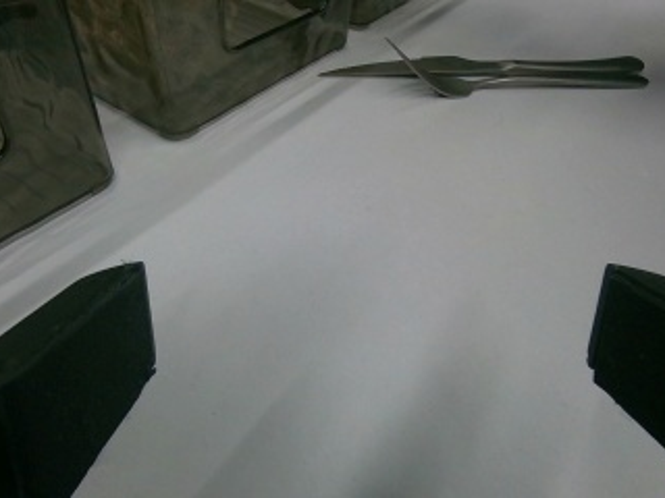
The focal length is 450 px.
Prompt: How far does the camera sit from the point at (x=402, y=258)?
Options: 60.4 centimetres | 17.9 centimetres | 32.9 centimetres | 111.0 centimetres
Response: 17.9 centimetres

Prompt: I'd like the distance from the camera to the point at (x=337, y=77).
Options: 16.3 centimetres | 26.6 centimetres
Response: 26.6 centimetres

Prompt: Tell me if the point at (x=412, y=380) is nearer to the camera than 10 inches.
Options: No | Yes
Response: Yes

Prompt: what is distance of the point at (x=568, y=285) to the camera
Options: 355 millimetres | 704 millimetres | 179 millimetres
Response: 179 millimetres

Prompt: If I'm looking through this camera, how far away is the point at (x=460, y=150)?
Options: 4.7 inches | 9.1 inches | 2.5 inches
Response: 9.1 inches

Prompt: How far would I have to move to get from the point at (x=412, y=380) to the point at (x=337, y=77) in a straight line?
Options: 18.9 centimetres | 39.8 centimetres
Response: 18.9 centimetres

